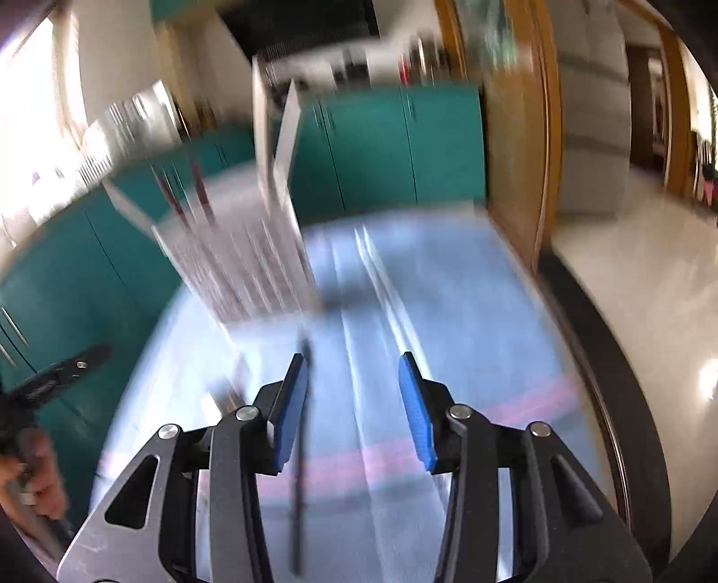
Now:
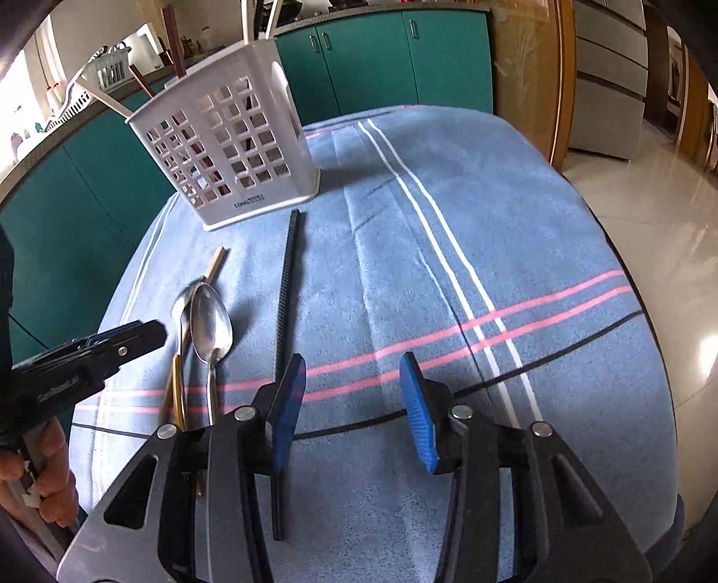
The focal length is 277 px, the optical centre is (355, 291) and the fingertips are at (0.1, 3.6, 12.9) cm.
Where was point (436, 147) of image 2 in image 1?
[423, 270]
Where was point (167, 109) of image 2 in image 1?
[189, 229]
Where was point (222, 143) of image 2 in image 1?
[238, 267]
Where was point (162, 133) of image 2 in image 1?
[184, 247]
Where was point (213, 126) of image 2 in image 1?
[232, 253]
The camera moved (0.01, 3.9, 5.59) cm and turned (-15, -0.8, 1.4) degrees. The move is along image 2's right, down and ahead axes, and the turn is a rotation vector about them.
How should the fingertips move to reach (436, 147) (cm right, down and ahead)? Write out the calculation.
Match in image 1: (423, 270)
Lens distortion: too large to triangulate
Depth by eye ≈ 25.6 cm
Right of the camera ≈ 8.6 cm
Down from the camera ≈ -15.2 cm
From the fingertips = (right, down, depth) - fingertips = (8.6, -15.2, 25.6) - (0.1, 3.6, 12.9) = (8.5, -18.8, 12.7) cm
Between the fingers? no
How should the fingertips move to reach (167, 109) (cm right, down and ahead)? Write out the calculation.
Match in image 1: (189, 229)
Lens distortion: too large to triangulate
Depth by eye ≈ 14.9 cm
Right of the camera ≈ -15.4 cm
Down from the camera ≈ -14.9 cm
From the fingertips = (right, down, depth) - fingertips = (-15.4, -14.9, 14.9) - (0.1, 3.6, 12.9) = (-15.5, -18.5, 2.0) cm
Between the fingers? no
